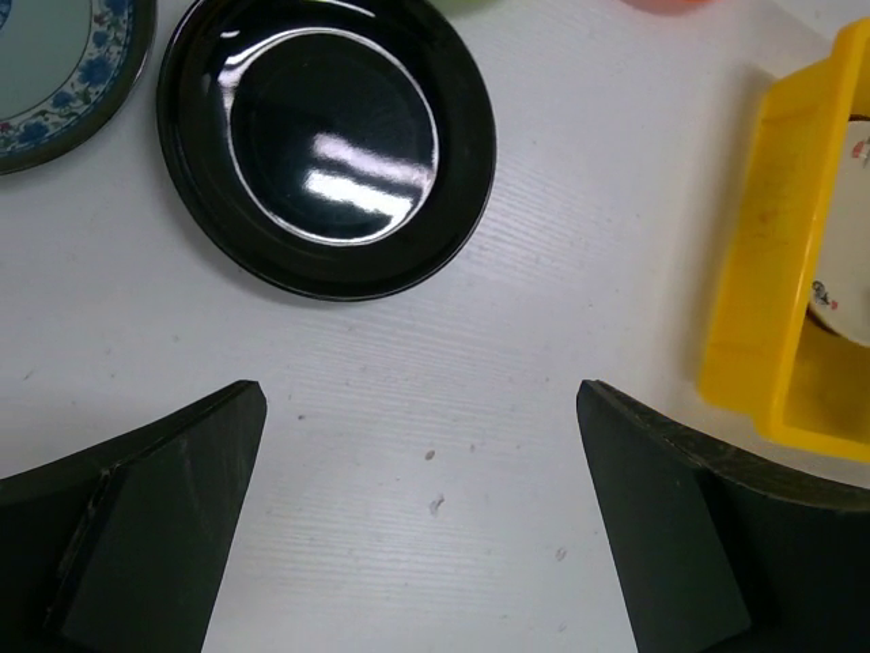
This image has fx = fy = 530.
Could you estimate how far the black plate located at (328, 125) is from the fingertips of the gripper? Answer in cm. It's 15.4 cm.
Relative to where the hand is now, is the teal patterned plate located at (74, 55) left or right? Should be left.
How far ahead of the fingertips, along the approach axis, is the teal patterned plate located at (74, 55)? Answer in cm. 13.5 cm from the fingertips.
